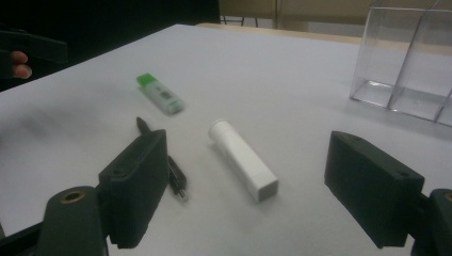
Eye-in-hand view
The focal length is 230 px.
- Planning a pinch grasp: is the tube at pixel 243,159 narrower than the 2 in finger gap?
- Yes
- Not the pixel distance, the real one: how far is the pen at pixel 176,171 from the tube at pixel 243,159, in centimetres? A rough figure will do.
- Roughly 6 cm
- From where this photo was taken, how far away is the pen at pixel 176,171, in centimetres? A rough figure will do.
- Roughly 21 cm
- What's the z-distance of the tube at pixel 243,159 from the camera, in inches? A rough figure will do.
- Roughly 8 in
